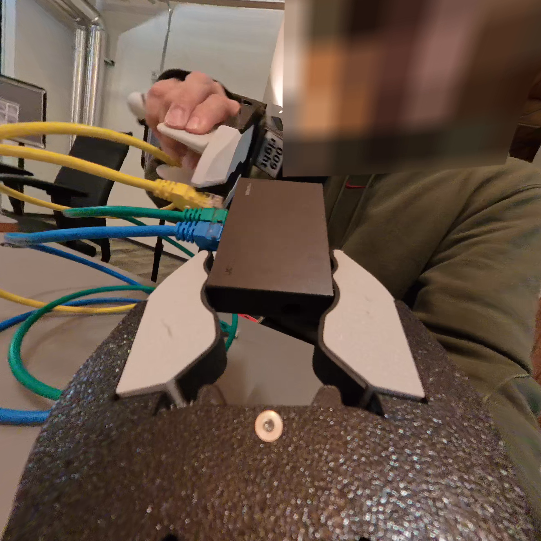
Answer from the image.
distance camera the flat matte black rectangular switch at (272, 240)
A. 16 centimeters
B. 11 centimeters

B. 11 centimeters

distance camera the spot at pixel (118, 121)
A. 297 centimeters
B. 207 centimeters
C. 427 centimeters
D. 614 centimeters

A. 297 centimeters

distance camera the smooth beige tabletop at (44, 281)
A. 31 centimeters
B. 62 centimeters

A. 31 centimeters

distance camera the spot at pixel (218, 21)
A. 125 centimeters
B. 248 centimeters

B. 248 centimeters

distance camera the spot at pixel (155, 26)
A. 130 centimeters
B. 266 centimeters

B. 266 centimeters

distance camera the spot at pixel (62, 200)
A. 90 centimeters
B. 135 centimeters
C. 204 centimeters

A. 90 centimeters

